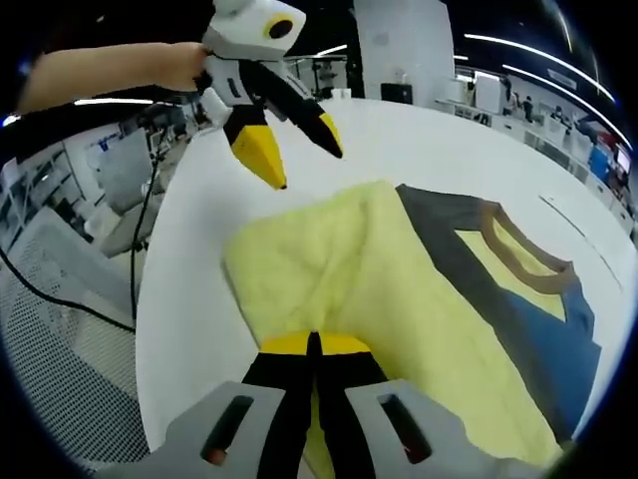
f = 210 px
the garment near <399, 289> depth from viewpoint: 10.0cm
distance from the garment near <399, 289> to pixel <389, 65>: 308.9cm
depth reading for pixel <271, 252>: 15.0cm
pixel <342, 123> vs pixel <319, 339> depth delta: 44.5cm
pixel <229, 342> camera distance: 12.2cm
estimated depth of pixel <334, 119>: 61.2cm
